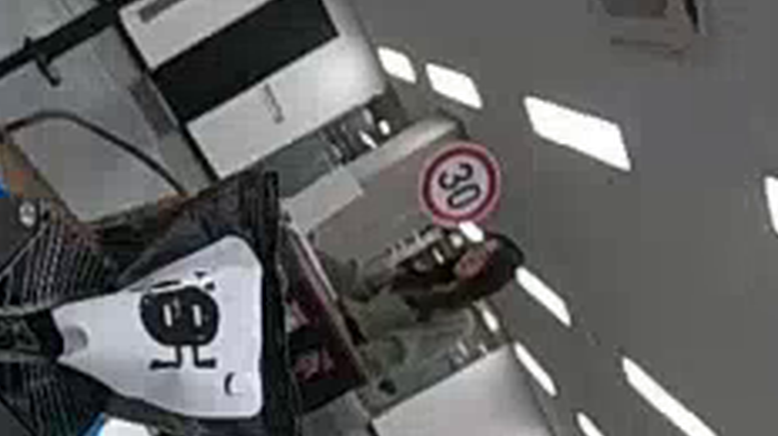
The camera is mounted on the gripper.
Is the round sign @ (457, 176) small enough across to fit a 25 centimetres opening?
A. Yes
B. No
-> B
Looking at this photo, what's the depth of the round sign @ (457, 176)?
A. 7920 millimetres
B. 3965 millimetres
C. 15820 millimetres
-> B
